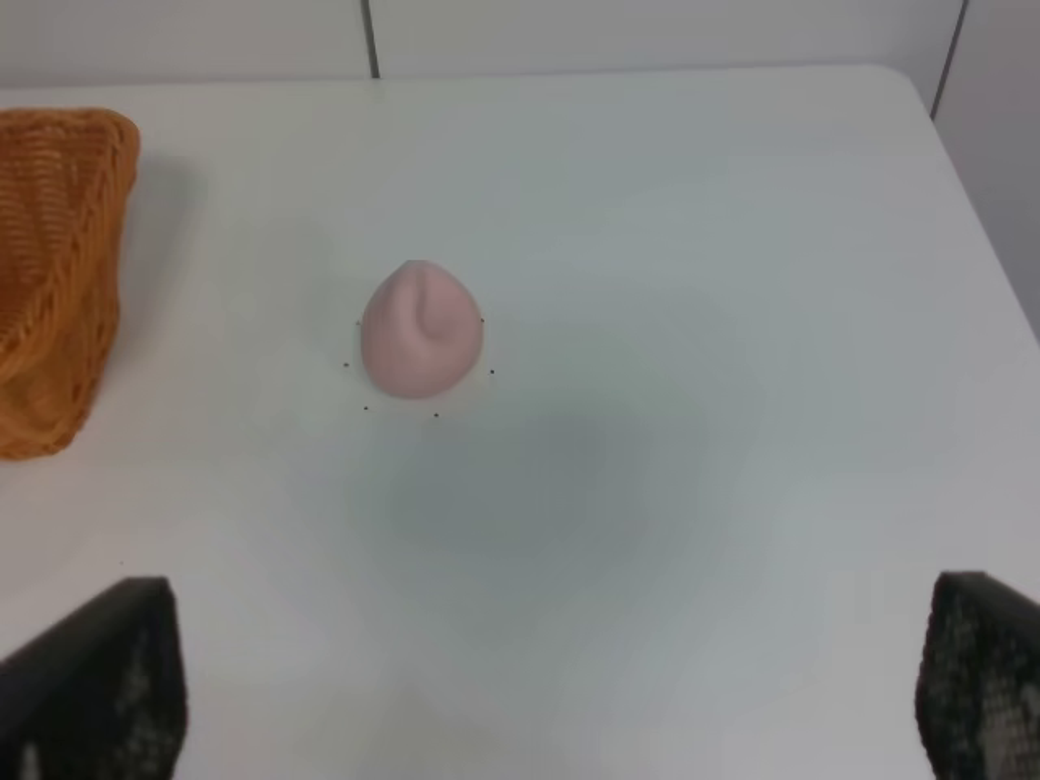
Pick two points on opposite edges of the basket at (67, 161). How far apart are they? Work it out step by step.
Real size ≈ 17.6 cm
Opposite edges: (69, 111), (69, 442)
Apparent size = 442 - 111 = 331 px
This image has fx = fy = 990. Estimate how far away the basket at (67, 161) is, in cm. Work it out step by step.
Depth = focal length * real size / apparent size = 990 * 17.6 / 331 = 52.6 cm
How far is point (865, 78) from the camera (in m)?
0.69
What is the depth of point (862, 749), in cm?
37.1
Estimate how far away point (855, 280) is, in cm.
55.3
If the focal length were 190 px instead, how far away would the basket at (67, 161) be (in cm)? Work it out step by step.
Depth = focal length * real size / apparent size = 190 * 17.6 / 331 = 10.1 cm
